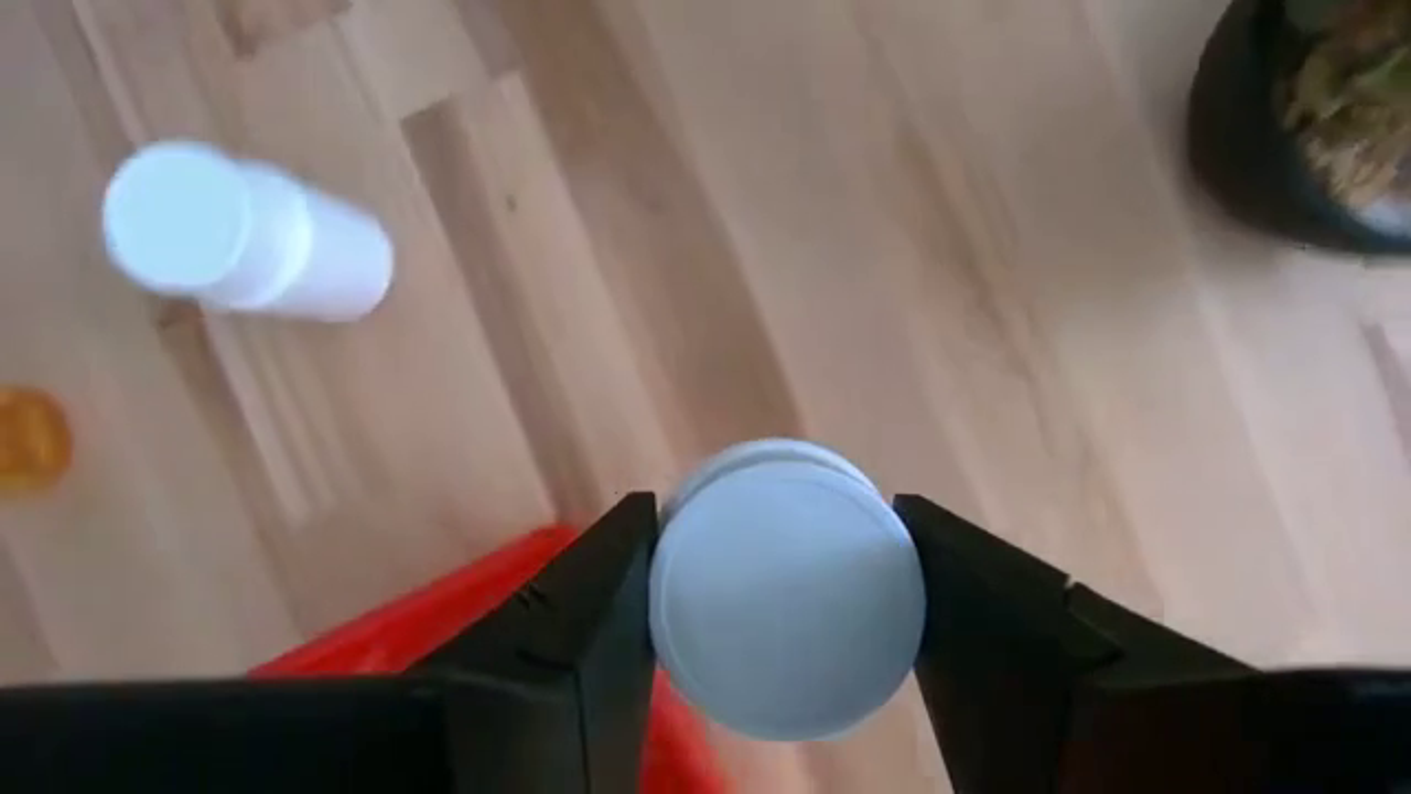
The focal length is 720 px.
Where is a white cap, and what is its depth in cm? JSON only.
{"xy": [785, 565], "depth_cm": 8.9}
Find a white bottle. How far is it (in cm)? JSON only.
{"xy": [232, 239], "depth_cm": 17.0}
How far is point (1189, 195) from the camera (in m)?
0.23
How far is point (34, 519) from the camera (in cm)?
24.6
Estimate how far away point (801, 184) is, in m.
0.23
